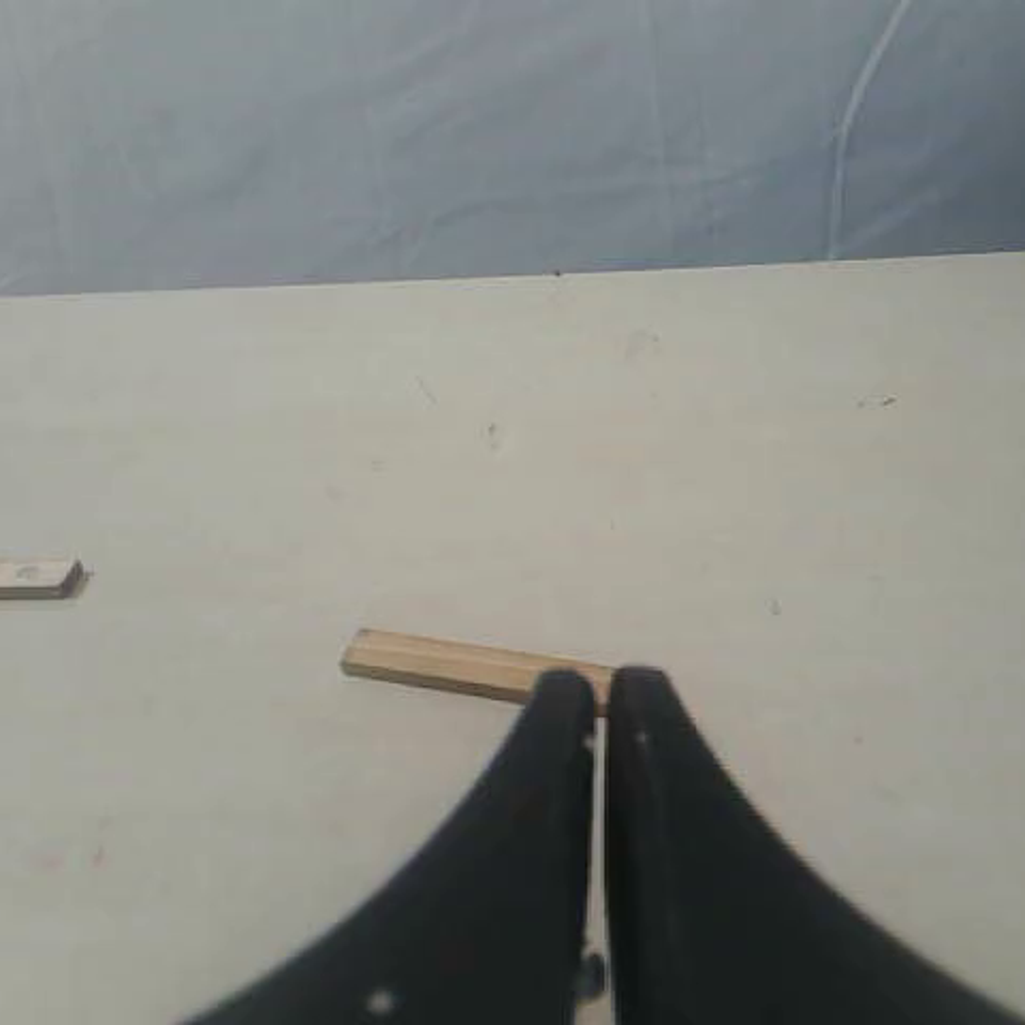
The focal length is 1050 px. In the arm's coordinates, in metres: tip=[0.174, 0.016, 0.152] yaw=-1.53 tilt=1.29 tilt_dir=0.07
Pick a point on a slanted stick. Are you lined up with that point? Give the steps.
Slanted stick: at (466, 669)
Spot straight below the gripper: below the picture
Offset right in the picture: about -0.061 m
Offset up in the picture: about 0.189 m
Picture right, in the arm's axes = (cos(yaw), sin(yaw)) = (cos(-1.53), sin(-1.53)) = (0.041, -0.999)
Picture up, in the arm's axes = (-sin(yaw), cos(yaw)) = (0.999, 0.041)
Move = offset right * picture right + offset up * picture up = -0.061 * (0.041, -0.999) + 0.189 * (0.999, 0.041) = (0.186, 0.069) m
Target = tip + move = (0.174, 0.016) + (0.186, 0.069) = (0.360, 0.085) m
Distance to move = sqrt(0.186^2 + 0.069^2) = 0.198 m
Lined up (within 0.02 m)? 0.198 >= 0.02, so no
